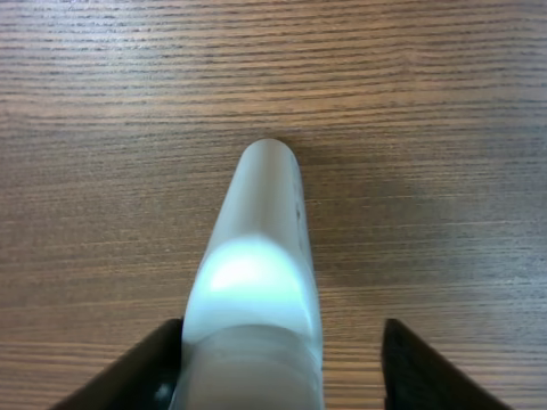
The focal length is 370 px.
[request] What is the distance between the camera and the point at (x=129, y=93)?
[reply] 15.5 centimetres
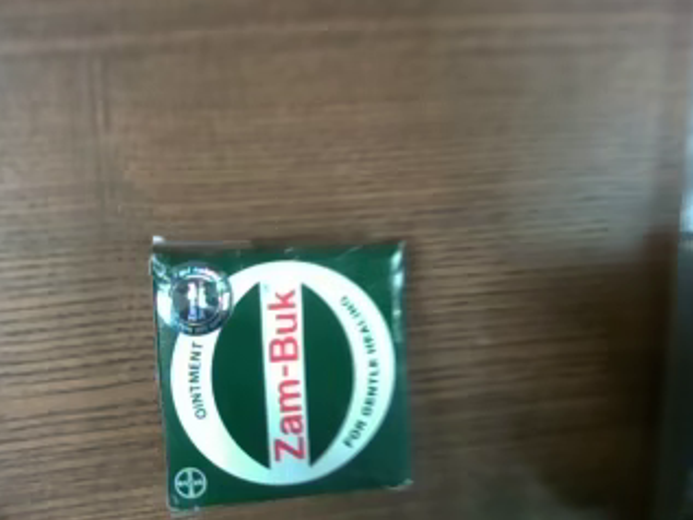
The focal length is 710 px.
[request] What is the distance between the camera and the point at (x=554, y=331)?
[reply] 22.3 centimetres
